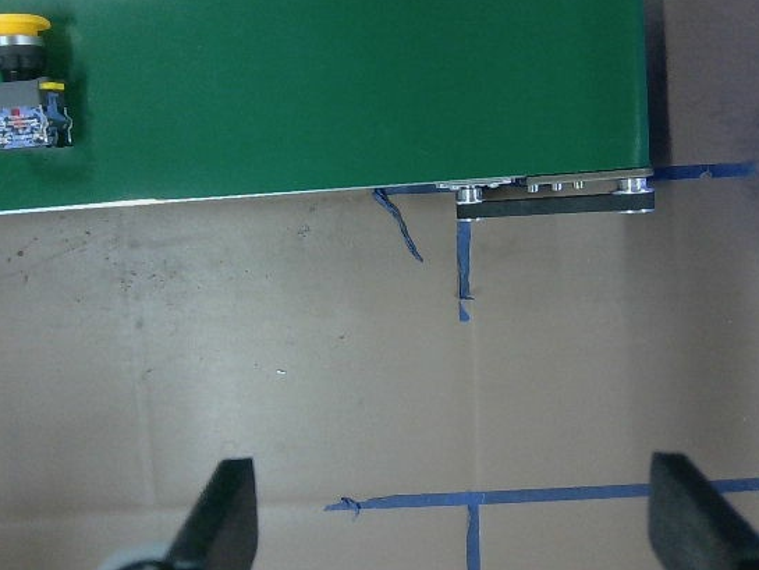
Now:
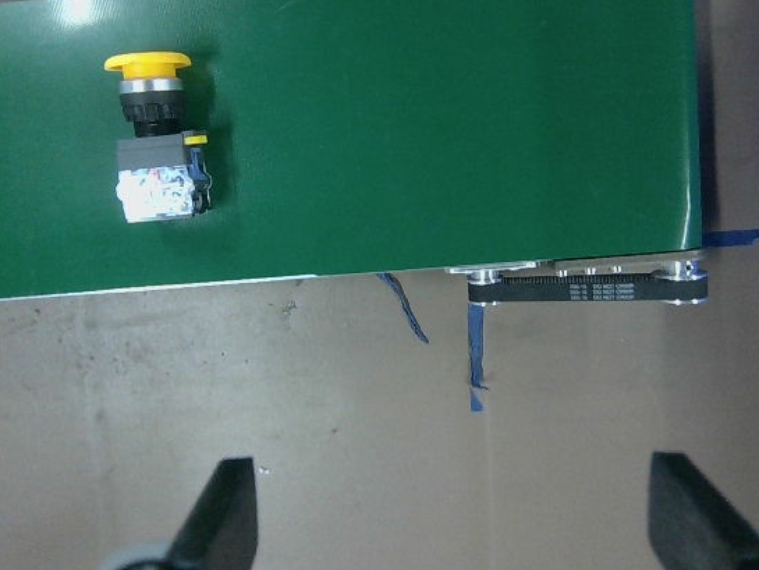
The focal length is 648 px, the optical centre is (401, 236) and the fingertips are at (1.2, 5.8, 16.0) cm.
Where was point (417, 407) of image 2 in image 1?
[413, 317]
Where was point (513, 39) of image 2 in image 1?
out of view
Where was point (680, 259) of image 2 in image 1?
[631, 176]
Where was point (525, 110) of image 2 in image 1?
[498, 50]
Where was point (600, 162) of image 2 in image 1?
[563, 93]
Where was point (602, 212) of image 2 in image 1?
[565, 136]
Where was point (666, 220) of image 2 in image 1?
[618, 142]
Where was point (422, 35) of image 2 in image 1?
out of view
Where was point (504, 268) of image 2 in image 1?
[483, 184]
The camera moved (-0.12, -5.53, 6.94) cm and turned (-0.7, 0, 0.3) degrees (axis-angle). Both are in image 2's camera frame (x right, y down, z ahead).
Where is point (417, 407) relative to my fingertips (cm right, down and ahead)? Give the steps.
Match in image 1: (413, 317)
Lens distortion: small
Corrected for the turn = (413, 317) rotated by (0.7, 0, -0.3) degrees = (413, 309)
Shift in y = 309 - 407 = -98 px
Pixels from centre = 309 - 236 = 73 px
Depth = (focal length * move down - pixels from centre * move ahead) / shift = (648 * (-5.53) - 73 * 6.94) / (-98) = (-3583.44 - 506.62) / (-98) = -4090.06 / (-98) = 41.7 cm
Right of the camera = (x - centre x) * depth / focal length = (417 - 401) * 41.7 / 648 = 1.0 cm
Down from the camera = (y - centre y) * depth / focal length = (407 - 236) * 41.7 / 648 = 11.0 cm
Offset = (right, down, depth) - fingertips = (1.0, 11.0, 41.7) - (1.2, 5.8, 16.0) = (-0.2, 5.2, 25.7) cm
If I closed now, would that point be between the fingertips? no
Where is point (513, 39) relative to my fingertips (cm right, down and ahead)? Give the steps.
Match in image 1: out of view, so can't triangulate
Depth by eye ≈ 32.6 cm
Right of the camera = (x - centre x) * depth / focal length = (513 - 401) * 32.6 / 648 = 5.6 cm
Down from the camera = (y - centre y) * depth / focal length = (39 - 236) * 32.6 / 648 = -9.9 cm
Offset = (right, down, depth) - fingertips = (5.6, -9.9, 32.6) - (1.2, 5.8, 16.0) = (4.4, -15.7, 16.6) cm
If I closed now, would that point be between the fingertips? no
